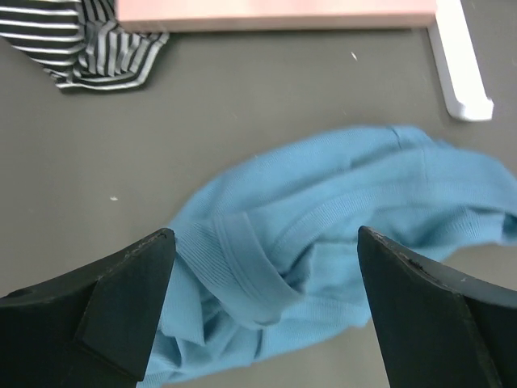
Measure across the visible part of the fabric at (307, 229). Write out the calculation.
Real size ~ 15.1 cm
Opposite edges: (278, 150), (344, 329)
Size in the image = sqrt((344 - 278)**2 + (329 - 150)**2) = 191 px
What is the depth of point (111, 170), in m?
0.278
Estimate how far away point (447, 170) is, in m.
0.249
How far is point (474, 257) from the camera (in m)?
0.282
